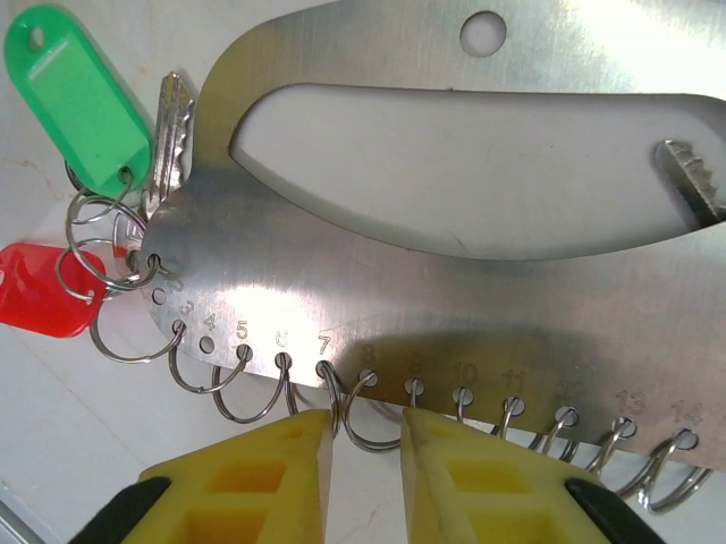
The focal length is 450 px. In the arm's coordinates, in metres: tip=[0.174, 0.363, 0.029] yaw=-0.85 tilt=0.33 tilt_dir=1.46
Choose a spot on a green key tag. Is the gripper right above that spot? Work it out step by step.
Green key tag: pixel (77, 96)
Going straight down, the gripper lands at: (381, 396)
Offset right in the picture ~ -0.076 m
Offset up in the picture ~ 0.071 m
Picture right, in the arm's axes = (cos(yaw), sin(yaw)) = (cos(-0.85), sin(-0.85)) = (0.660, -0.751)
Picture up, in the arm's axes = (-sin(yaw), cos(yaw)) = (0.751, 0.660)
Move = offset right * picture right + offset up * picture up = -0.076 * (0.660, -0.751) + 0.071 * (0.751, 0.660) = (0.003, 0.104) m
New position = tip + move = (0.174, 0.363) + (0.003, 0.104) = (0.177, 0.467) m
Length of the move = sqrt(0.003**2 + 0.104**2) = 0.104 m
Lined up (within 0.02 m)? 0.104 >= 0.02, so no
